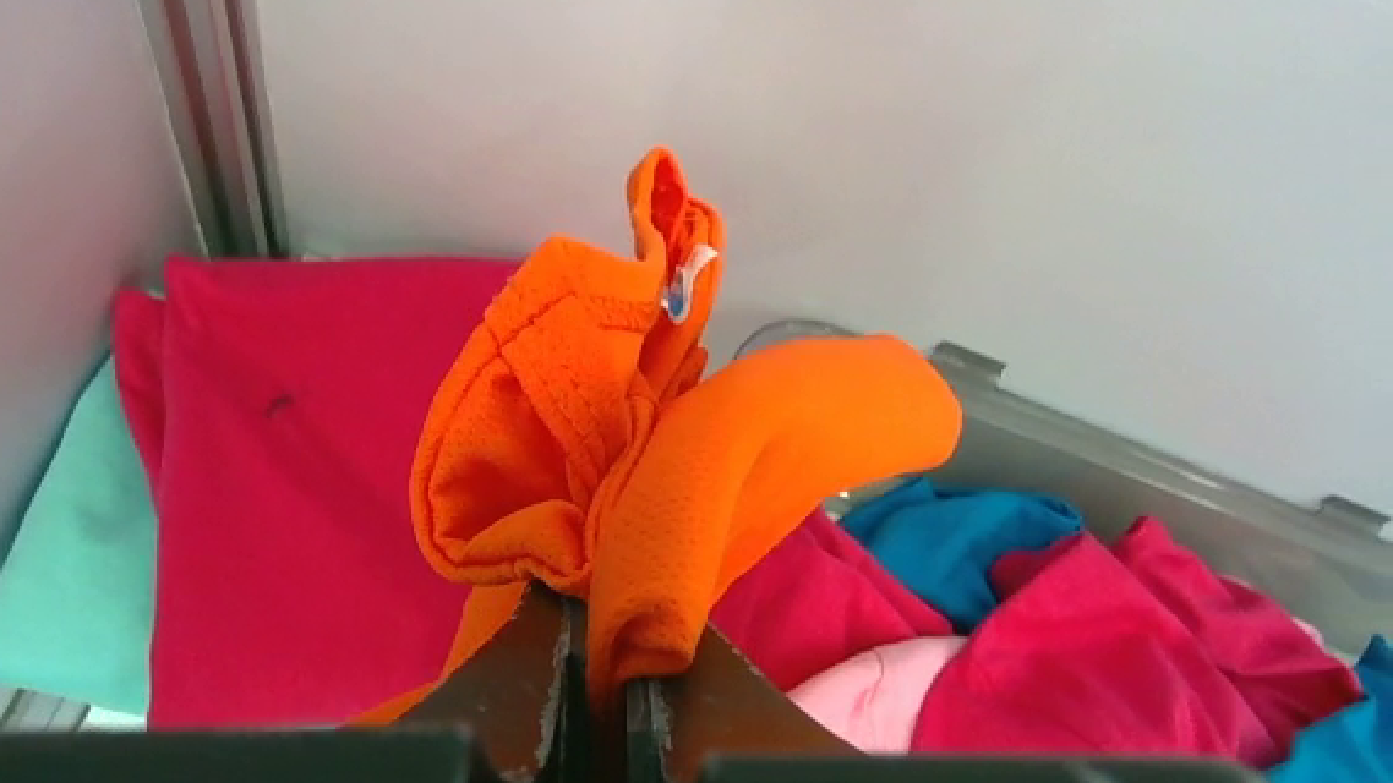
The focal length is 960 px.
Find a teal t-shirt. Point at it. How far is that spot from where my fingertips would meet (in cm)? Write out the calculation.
Where the fingertips would meet: pixel (612, 561), depth ≈ 14.9 cm
Teal t-shirt: pixel (50, 561), depth ≈ 38.5 cm
Forward = object depth − fingertip depth = 38.5 − 14.9 = 23.6 cm
Right of the fingertips ≈ -23.1 cm
Down from the fingertips ≈ 3.0 cm
Straight-line distance = √(forward² + right² + down²) = √(23.6² + (-23.1)² + 3.0²) = 33.2 cm
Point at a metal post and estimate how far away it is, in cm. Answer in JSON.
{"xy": [197, 50], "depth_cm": 37.2}
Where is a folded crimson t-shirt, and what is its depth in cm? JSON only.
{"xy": [295, 488], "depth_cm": 39.6}
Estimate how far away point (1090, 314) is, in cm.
39.4
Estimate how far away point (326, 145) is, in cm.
43.3
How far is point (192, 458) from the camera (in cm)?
38.6
